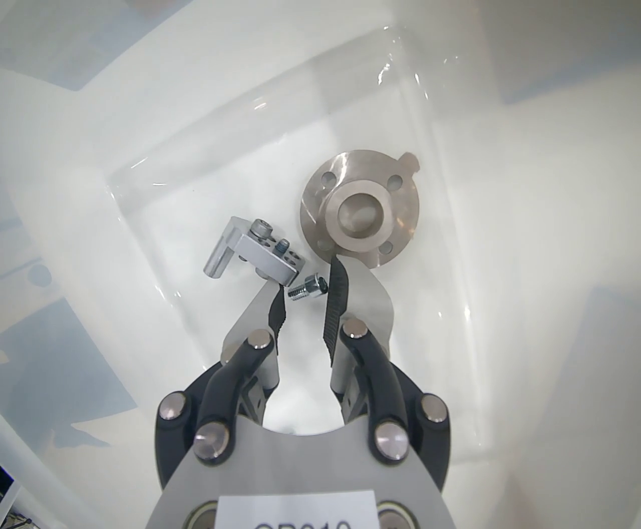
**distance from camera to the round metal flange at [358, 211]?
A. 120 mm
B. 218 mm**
A.

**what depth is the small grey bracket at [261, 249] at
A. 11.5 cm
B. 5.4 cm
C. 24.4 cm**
A.

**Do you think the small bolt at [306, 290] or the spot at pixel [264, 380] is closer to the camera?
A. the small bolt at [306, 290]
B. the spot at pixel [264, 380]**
B.

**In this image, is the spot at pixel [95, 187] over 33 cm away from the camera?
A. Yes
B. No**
B.

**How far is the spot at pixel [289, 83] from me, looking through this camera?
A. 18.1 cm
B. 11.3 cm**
B.

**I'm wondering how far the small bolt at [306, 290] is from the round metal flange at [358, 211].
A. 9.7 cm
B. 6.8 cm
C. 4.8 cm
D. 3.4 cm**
C.

